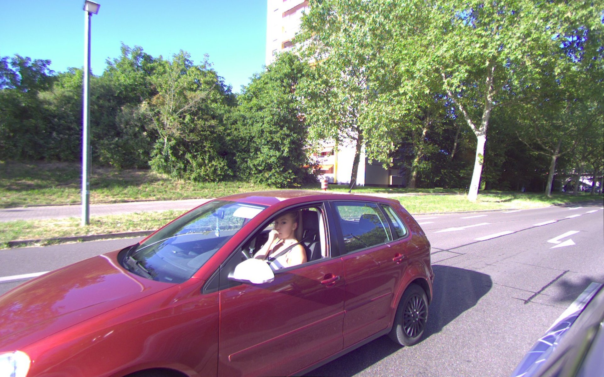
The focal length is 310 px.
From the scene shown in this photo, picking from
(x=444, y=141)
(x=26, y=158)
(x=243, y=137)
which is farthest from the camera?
(x=444, y=141)

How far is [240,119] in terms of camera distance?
22.7 metres

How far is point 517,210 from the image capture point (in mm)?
19520

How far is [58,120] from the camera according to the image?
18.4 metres

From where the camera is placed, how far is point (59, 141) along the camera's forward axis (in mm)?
17642

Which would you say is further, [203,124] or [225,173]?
[225,173]

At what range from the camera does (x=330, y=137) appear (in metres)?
21.5

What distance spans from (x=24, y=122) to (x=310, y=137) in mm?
16094

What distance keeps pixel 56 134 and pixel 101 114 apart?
10.2 ft

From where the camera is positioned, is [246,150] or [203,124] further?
[246,150]

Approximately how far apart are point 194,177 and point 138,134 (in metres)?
4.35

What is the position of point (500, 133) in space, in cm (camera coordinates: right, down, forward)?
(3010, -738, 4641)

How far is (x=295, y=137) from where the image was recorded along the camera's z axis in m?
23.5

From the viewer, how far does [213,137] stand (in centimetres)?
2116

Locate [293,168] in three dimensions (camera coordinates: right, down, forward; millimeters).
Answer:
(-337, -1214, 23764)

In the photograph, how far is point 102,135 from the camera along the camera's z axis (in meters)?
18.7

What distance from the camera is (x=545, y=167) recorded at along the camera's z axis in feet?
183

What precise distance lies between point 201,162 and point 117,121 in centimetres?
555

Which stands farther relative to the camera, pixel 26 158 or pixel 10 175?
pixel 26 158

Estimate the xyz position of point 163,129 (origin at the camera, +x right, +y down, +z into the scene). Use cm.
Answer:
(-902, -359, 2090)

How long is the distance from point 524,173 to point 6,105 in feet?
195

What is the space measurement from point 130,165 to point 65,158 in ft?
10.7

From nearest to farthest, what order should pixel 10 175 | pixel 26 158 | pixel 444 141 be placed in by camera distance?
pixel 10 175
pixel 26 158
pixel 444 141
